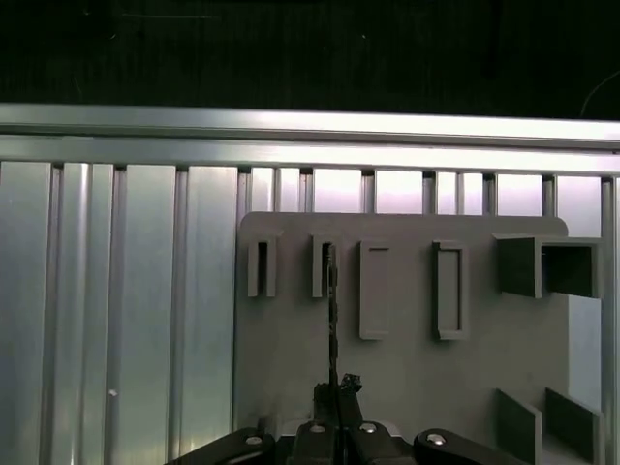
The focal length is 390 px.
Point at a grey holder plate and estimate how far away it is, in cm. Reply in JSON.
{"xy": [433, 338], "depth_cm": 23.7}
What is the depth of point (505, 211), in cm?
24.7
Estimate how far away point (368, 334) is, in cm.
22.5
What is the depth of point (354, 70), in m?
1.048
